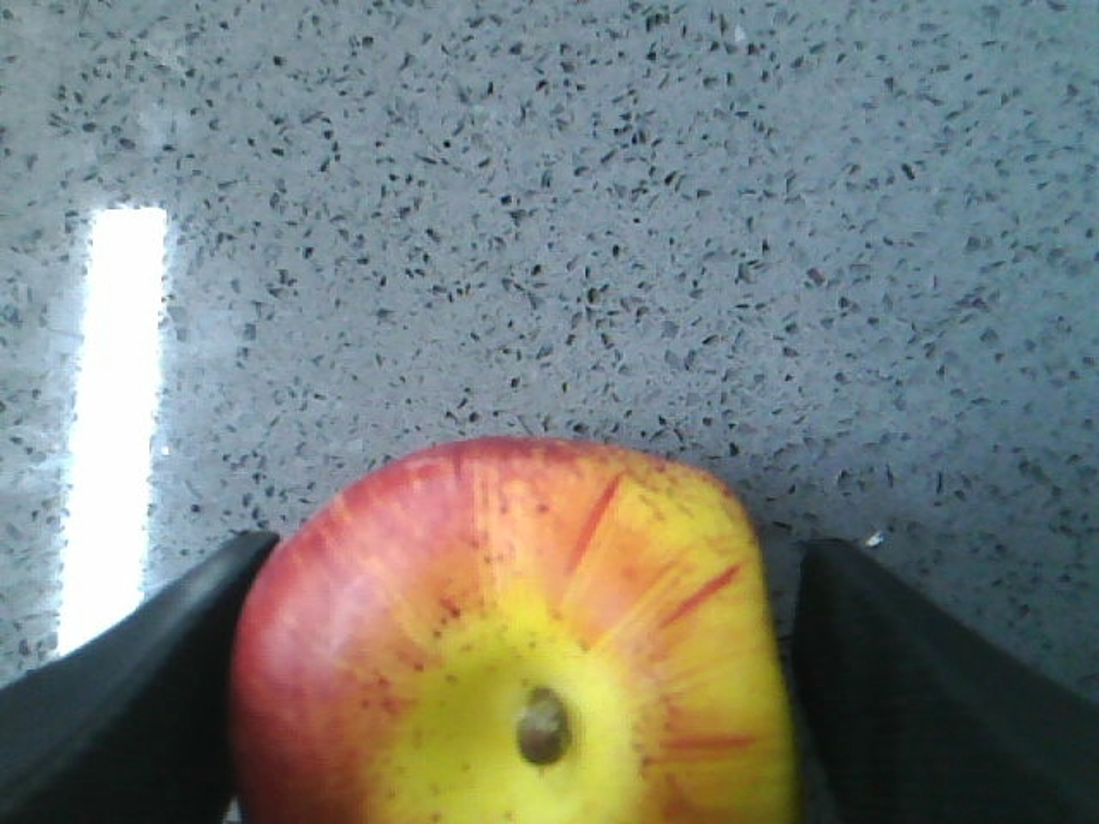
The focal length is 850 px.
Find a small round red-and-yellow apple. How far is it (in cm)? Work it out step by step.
Position in the image: (516, 670)
Edge pixels: (239, 630), (773, 630)
Size in pixels = 773 - 239 = 534 px
Actual size: about 5.8 cm
Depth = focal length * actual size / size in pixels = 850 * 5.8 / 534 = 9.2 cm
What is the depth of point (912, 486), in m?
0.149
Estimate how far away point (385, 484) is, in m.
0.097
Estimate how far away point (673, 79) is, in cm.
15.9
